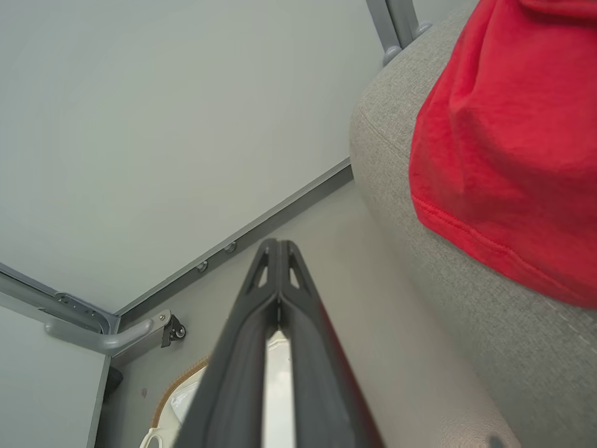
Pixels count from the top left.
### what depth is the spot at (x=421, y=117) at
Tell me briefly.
It's 225 mm away.

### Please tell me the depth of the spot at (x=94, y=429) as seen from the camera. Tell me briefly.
It's roughly 603 mm from the lens.

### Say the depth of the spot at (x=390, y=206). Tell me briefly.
I'd estimate 298 mm.

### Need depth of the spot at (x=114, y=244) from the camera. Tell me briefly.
It's 685 mm away.

